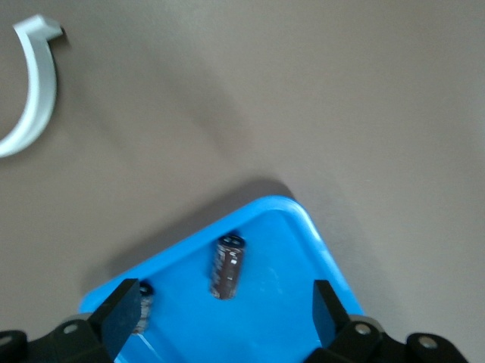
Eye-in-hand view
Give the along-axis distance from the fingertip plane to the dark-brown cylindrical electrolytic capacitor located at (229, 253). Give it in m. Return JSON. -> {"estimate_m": 0.121}
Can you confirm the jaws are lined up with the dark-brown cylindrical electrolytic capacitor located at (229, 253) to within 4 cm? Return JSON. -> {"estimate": true}
